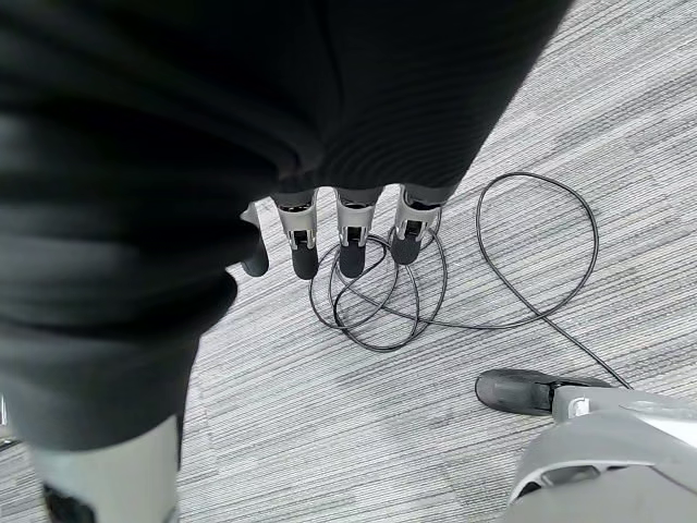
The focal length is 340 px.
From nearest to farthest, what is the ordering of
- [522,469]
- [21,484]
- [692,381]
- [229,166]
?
1. [229,166]
2. [522,469]
3. [692,381]
4. [21,484]

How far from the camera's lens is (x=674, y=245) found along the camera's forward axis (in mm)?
507

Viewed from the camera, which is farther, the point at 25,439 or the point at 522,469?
the point at 522,469

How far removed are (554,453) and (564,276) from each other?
0.435m

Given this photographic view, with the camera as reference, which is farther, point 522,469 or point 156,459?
point 522,469

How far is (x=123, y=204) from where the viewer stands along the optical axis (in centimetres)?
5.0

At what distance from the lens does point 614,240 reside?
53.7 cm

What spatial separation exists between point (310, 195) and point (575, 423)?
0.781ft

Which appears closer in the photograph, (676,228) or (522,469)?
(522,469)

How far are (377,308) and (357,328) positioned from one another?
0.191 ft

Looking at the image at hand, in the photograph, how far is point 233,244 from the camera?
0.070 metres

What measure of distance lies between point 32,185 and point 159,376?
0.036 metres

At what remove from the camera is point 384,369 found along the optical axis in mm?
669

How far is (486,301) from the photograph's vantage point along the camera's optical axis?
0.595 m

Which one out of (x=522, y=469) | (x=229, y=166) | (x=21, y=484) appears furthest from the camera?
(x=21, y=484)

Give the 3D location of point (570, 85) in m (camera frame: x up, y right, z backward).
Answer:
(0.331, 0.410, -0.591)

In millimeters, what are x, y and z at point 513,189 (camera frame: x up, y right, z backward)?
(154, 315, -599)

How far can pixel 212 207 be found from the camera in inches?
2.44

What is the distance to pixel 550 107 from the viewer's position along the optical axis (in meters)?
0.598

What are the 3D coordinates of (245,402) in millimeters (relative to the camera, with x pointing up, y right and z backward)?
(-297, -205, -819)

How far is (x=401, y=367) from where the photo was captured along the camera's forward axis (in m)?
0.656

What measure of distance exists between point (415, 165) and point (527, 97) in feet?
2.231

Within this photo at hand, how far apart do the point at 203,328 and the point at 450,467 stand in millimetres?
676
